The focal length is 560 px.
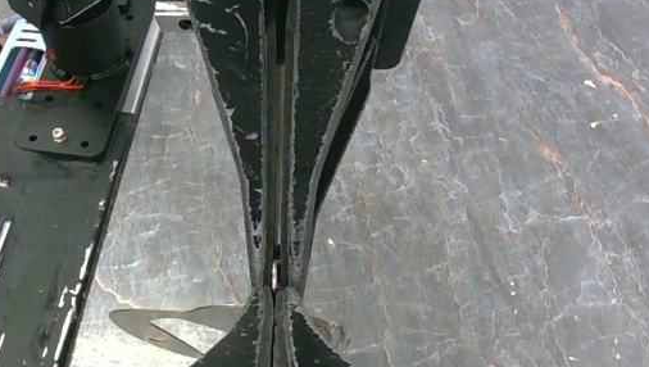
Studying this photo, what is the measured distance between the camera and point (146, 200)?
1.310 ft

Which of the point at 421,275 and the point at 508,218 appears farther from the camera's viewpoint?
the point at 508,218

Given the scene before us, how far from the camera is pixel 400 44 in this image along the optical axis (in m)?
0.173

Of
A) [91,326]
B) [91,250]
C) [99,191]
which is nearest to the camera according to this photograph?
[91,326]

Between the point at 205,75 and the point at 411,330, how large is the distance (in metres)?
0.268

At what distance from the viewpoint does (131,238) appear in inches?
15.01

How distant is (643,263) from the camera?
1.372 ft

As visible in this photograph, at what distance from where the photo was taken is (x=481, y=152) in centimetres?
45.9

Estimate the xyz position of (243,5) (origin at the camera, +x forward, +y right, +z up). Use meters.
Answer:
(0.118, -0.017, 0.037)

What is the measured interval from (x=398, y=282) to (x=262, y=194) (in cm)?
26.5

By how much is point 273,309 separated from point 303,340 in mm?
23

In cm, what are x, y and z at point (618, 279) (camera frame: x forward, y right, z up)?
(40.8, 21.0, -6.9)

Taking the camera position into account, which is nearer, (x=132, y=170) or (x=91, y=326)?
(x=91, y=326)

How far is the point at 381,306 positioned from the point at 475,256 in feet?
0.268

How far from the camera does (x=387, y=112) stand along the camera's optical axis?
0.472m

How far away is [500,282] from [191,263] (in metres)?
0.217

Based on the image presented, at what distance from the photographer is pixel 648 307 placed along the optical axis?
399mm

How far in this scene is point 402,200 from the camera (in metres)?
0.425

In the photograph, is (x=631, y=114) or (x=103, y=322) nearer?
(x=103, y=322)

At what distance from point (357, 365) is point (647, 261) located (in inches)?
9.17

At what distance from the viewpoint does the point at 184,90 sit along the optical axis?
46.1 centimetres

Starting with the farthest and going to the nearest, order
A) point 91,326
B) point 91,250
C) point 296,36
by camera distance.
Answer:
point 91,250 → point 91,326 → point 296,36

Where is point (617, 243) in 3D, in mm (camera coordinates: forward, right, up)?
(425, 216, -45)
